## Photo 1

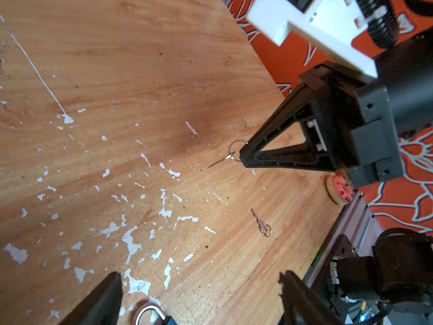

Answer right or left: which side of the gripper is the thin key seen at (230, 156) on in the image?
Right
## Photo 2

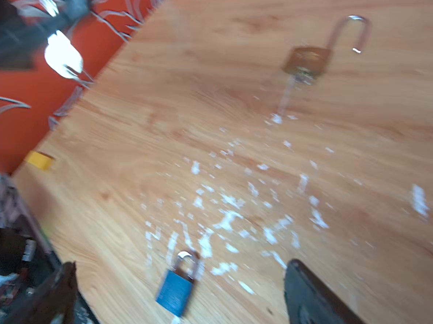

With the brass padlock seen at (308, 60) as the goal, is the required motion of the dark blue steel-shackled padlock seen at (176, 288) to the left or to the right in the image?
Right
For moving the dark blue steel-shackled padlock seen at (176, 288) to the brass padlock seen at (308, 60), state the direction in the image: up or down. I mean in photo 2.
Up
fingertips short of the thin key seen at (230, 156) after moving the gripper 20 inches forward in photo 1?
Nope
